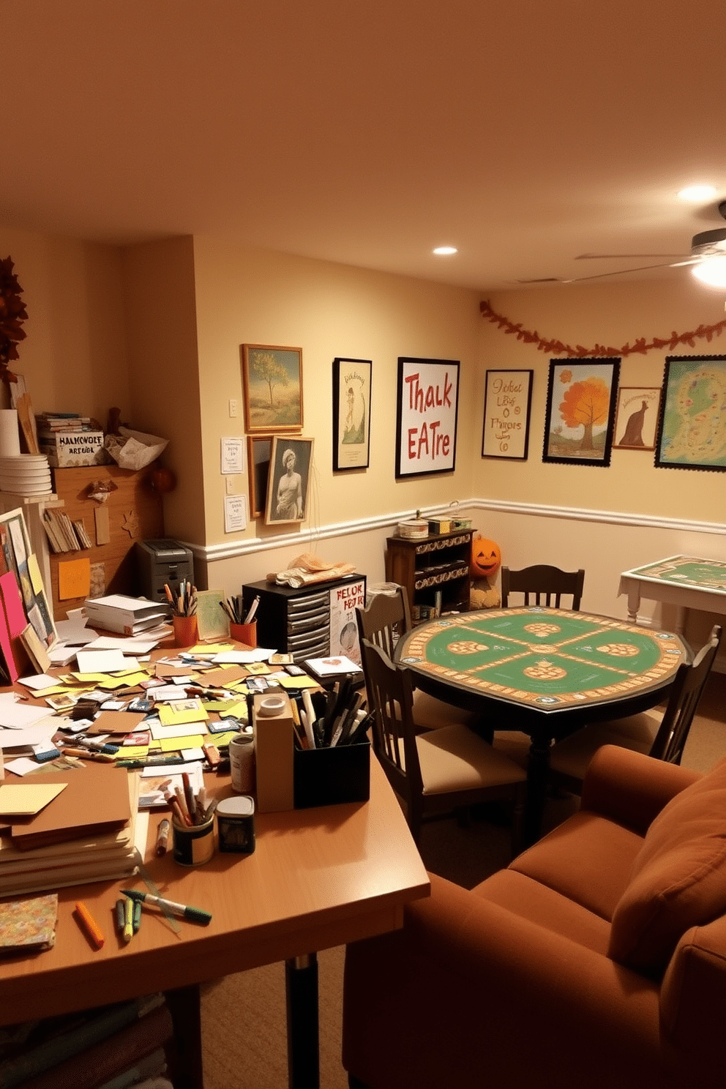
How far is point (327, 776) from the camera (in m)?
1.521
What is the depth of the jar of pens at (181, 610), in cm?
253.5
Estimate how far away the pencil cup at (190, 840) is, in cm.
132.3
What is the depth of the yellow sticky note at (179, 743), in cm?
175.2
